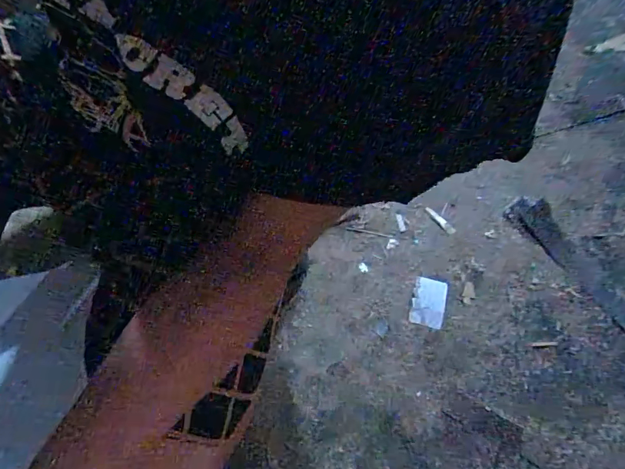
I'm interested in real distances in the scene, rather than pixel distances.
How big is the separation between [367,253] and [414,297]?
11.0 centimetres

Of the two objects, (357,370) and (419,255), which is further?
(419,255)

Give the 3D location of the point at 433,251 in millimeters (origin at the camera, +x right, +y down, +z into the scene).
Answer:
(211, 30, 759)

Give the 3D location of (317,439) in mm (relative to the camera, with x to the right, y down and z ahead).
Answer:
(8, 303, 645)

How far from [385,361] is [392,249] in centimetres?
19.3

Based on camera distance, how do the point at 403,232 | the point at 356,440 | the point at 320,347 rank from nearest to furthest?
the point at 356,440
the point at 320,347
the point at 403,232

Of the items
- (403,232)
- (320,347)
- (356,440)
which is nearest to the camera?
(356,440)

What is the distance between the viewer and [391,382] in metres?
0.69

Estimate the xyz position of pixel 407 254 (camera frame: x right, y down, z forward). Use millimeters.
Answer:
(167, 36, 771)

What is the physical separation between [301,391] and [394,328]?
183 millimetres

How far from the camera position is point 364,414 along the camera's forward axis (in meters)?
0.66

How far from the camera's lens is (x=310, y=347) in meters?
0.70

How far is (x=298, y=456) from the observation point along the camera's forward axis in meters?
0.64

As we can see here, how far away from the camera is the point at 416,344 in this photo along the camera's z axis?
70.9cm

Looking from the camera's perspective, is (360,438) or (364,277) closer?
(360,438)

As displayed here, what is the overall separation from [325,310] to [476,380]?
0.26m

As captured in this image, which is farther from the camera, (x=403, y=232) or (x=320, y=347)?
(x=403, y=232)

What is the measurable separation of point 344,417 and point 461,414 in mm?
180

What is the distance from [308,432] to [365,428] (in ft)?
0.28

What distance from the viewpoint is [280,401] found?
67.1 centimetres

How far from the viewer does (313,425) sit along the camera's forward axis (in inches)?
25.74

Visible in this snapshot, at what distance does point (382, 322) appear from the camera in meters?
0.72

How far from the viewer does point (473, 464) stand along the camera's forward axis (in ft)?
2.04
